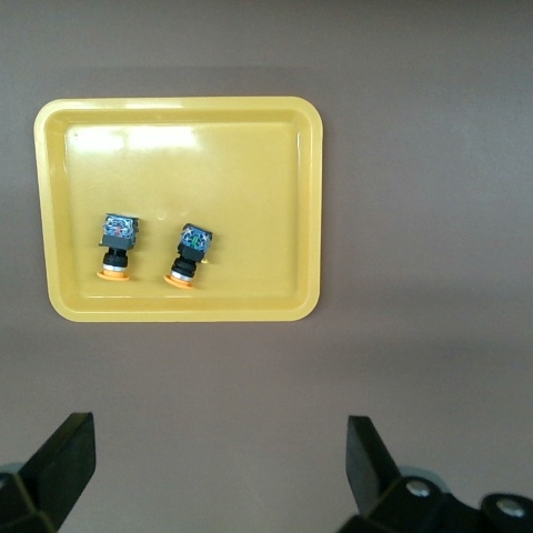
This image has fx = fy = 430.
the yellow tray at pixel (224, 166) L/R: left
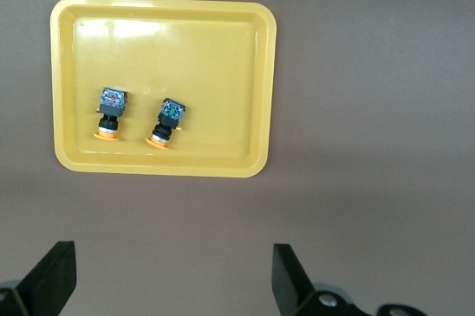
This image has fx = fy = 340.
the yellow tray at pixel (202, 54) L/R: right
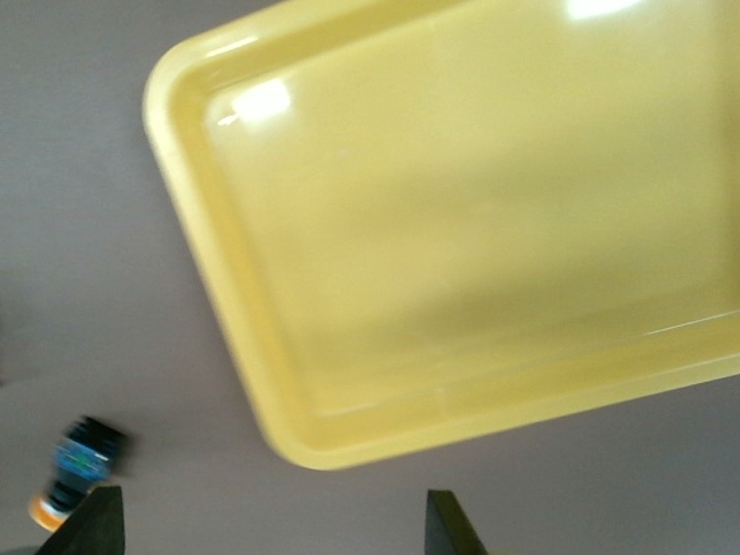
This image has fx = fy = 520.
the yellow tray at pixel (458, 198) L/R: right
